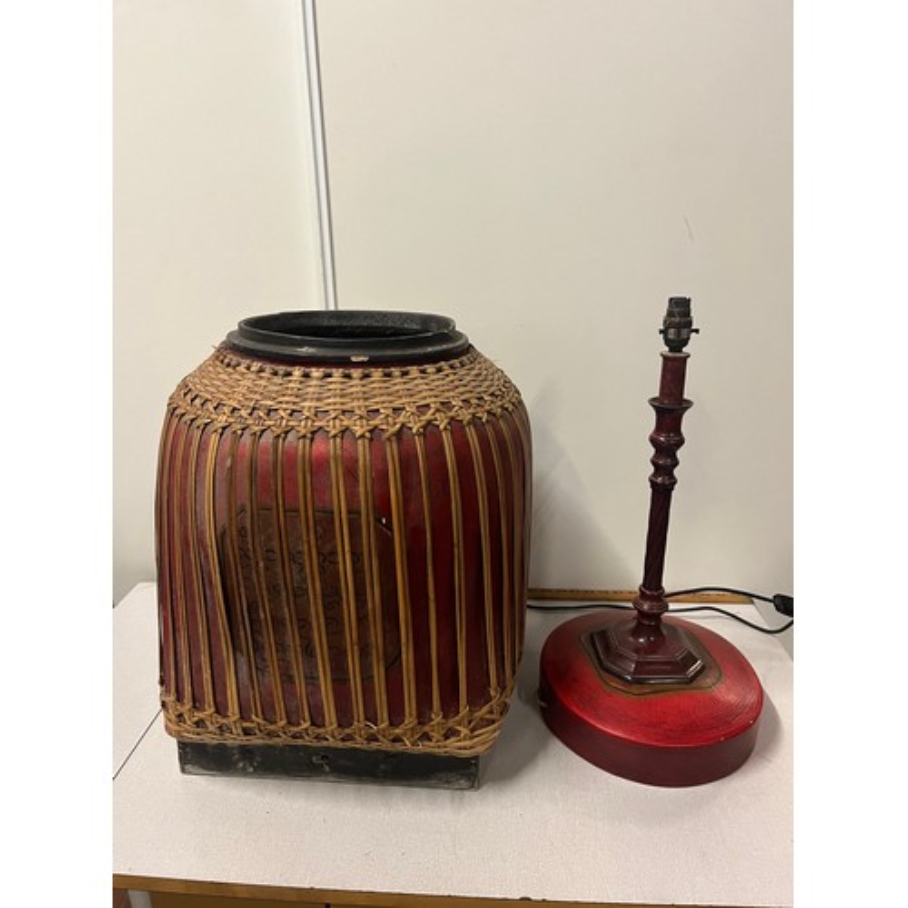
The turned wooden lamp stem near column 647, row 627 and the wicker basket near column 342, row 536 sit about 370 mm from each other.
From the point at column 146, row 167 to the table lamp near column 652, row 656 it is 764 mm.
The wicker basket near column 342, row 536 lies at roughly 992 mm from the camera.
